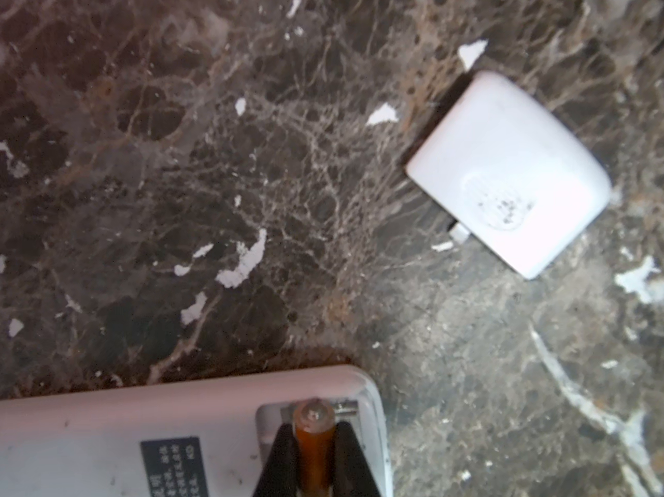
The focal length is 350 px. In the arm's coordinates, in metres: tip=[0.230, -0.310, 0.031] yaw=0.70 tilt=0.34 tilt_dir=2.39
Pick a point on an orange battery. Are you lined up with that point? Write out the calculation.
Orange battery: at (314, 419)
Going straight down, the gripper lands at: (309, 443)
Gap right in the picture ≈ 0.001 m
Gap up in the picture ≈ 0.011 m
Picture right, in the arm's axes = (cos(yaw), sin(yaw)) = (cos(0.70), sin(0.70)) = (0.765, 0.644)
Picture up, in the arm's axes = (-sin(yaw), cos(yaw)) = (-0.644, 0.765)
Move = gap right · picture right + gap up · picture up = 0.001 · (0.765, 0.644) + 0.011 · (-0.644, 0.765) = (-0.006, 0.009) m
New position = tip + move = (0.230, -0.310) + (-0.006, 0.009) = (0.224, -0.301) m
Length of the move = √((-0.006)² + 0.009²) = 0.011 m
Lined up (within 0.02 m)? 0.011 < 0.02, so yes
